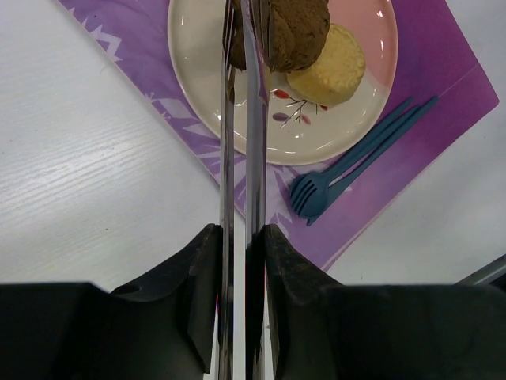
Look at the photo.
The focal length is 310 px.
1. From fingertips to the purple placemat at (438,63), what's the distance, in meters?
Looks like 0.293 m.
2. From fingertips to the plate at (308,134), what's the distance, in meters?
Looks like 0.161 m.
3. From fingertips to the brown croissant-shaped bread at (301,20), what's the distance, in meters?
Looks like 0.156 m.
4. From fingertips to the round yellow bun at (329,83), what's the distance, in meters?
Looks like 0.154 m.
